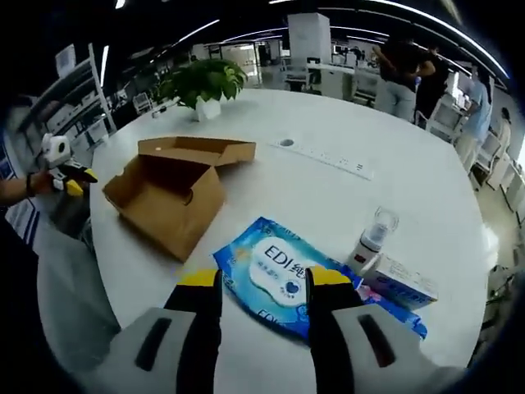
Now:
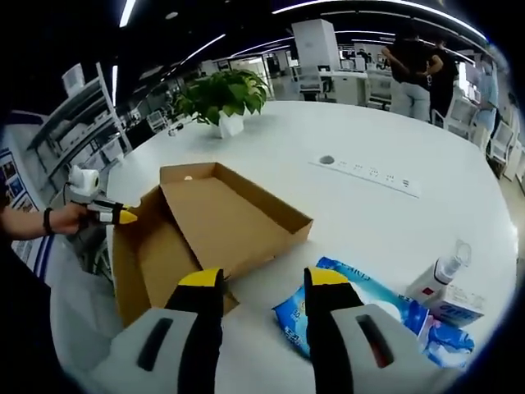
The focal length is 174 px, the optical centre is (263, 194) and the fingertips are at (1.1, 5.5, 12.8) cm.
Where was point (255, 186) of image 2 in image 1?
[213, 154]
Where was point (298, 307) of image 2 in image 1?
[234, 255]
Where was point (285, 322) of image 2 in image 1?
[222, 268]
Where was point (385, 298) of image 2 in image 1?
[312, 258]
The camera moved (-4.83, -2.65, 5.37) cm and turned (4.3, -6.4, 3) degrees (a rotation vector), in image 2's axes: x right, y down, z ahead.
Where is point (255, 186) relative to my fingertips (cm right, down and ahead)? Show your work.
Match in image 1: (213, 154)
Lens distortion: too large to triangulate
Depth ≈ 31.8 cm
Right of the camera = (x − centre x) × depth / focal length = (255 − 263) × 31.8 / 174 = -1.5 cm
Down from the camera = (y − centre y) × depth / focal length = (186 − 194) × 31.8 / 174 = -1.5 cm
From the fingertips = (right, down, depth) − fingertips = (-1.5, -1.5, 31.8) − (1.1, 5.5, 12.8) = (-2.6, -7.0, 19.0) cm
Would the fingertips close on that exact spot? no
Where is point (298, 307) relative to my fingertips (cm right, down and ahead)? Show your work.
Match in image 1: (234, 255)
Lens distortion: too large to triangulate
Depth ≈ 15.8 cm
Right of the camera ≈ 3.8 cm
Down from the camera ≈ 12.4 cm
From the fingertips = (right, down, depth) − fingertips = (3.8, 12.4, 15.8) − (1.1, 5.5, 12.8) = (2.7, 6.9, 3.0) cm
Would the fingertips close on that exact spot? no
